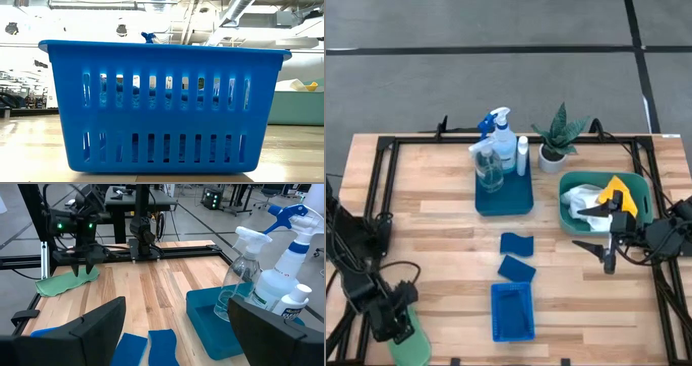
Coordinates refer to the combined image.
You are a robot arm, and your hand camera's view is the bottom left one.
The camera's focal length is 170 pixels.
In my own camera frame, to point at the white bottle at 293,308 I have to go down.
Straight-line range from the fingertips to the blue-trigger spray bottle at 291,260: 37 centimetres.
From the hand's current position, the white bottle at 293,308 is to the right.
